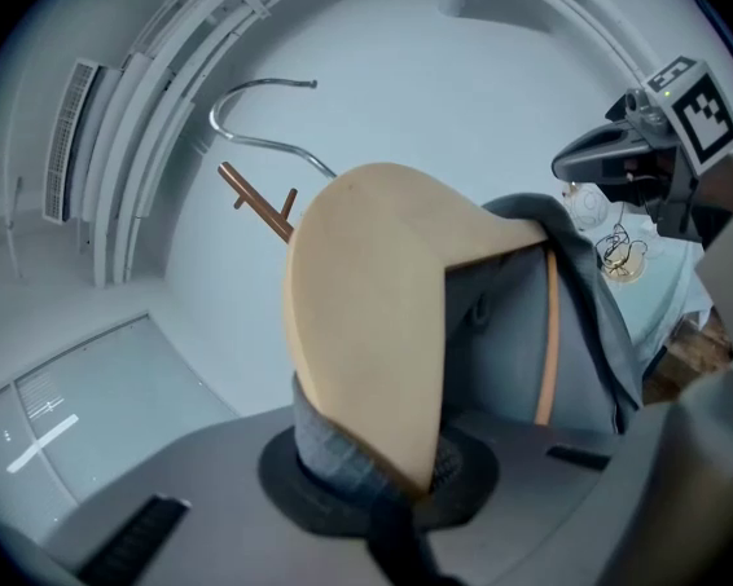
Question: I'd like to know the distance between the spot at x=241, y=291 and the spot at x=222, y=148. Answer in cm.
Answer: 76.8 cm

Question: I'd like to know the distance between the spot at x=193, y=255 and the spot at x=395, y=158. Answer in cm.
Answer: 114.6 cm

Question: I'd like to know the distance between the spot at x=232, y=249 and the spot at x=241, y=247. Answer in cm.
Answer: 5.7 cm

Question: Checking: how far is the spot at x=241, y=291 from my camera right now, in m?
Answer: 0.918 m

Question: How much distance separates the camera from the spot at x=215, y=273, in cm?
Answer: 90.5 cm

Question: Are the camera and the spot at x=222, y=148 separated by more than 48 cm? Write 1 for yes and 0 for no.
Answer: 1

